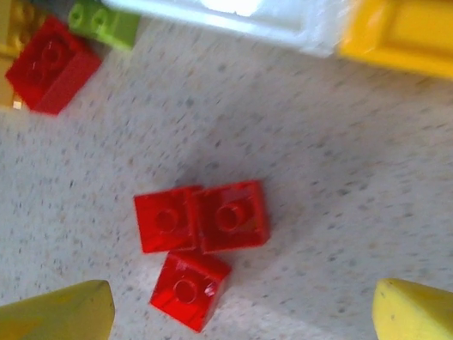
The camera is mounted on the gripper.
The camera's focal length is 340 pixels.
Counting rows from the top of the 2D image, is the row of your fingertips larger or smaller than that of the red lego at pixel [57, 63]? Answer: Larger.
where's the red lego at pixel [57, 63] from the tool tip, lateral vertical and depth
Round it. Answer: 10 cm left, 4 cm up, 13 cm forward.
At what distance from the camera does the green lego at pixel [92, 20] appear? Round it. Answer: 18 cm.
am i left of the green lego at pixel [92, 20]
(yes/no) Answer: No.
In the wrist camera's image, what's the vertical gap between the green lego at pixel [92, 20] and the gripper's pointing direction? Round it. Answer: 7 cm up.
